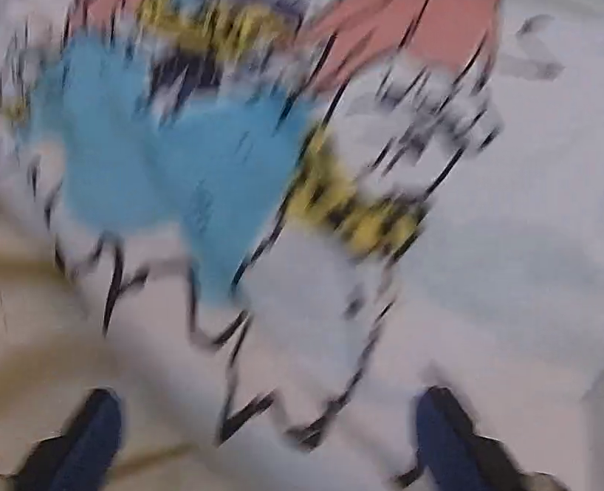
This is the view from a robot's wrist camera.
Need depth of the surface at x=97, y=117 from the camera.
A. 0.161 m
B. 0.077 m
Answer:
A
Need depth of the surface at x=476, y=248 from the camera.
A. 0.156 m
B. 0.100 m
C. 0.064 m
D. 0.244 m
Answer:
A
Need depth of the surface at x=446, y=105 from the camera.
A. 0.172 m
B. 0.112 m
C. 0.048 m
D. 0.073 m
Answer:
A
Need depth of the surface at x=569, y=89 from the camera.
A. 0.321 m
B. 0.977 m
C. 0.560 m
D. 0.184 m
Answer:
D
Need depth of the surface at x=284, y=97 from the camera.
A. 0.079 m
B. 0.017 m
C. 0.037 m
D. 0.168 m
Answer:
D
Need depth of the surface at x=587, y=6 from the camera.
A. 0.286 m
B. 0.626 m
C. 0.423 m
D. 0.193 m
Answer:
D
